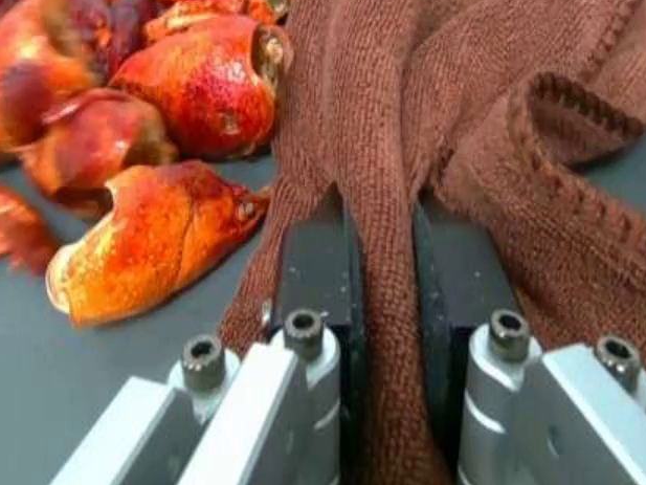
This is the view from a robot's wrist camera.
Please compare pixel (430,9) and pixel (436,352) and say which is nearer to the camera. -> pixel (436,352)
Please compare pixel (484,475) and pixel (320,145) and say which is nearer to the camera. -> pixel (484,475)
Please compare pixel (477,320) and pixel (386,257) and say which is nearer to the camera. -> pixel (477,320)
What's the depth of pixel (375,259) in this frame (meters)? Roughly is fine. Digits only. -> 0.11
